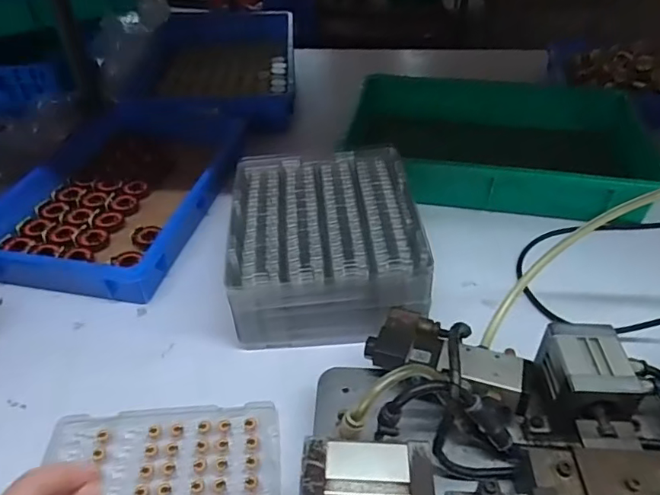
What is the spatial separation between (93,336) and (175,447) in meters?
0.186

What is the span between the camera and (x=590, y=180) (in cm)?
63.3

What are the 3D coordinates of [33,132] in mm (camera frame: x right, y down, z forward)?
(-491, -191, 838)

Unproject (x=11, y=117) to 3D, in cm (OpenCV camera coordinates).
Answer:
(-54.8, -22.4, 87.3)

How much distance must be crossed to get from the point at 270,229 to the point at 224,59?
0.680 meters

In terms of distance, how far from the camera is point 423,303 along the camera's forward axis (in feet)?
1.679

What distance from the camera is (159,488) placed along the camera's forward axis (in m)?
0.422

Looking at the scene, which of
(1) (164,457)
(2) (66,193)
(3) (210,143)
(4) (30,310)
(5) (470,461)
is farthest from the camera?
(3) (210,143)

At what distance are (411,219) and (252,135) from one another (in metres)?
0.388

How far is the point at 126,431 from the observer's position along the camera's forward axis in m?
0.464

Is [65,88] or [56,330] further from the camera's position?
[65,88]

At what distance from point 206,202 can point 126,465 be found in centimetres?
37.2

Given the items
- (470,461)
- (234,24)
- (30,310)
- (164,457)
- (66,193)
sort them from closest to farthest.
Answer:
(470,461) → (164,457) → (30,310) → (66,193) → (234,24)

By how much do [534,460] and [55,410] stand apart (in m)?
0.432

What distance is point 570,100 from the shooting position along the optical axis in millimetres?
778

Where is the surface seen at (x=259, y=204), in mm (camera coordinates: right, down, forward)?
(-81, -50, 585)

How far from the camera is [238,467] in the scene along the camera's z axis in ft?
1.432

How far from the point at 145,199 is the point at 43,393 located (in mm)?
322

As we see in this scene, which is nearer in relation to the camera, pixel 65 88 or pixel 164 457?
pixel 164 457

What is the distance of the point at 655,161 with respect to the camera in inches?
27.77

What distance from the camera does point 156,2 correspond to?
110.8 centimetres

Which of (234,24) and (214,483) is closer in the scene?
(214,483)

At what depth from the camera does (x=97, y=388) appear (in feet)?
1.681
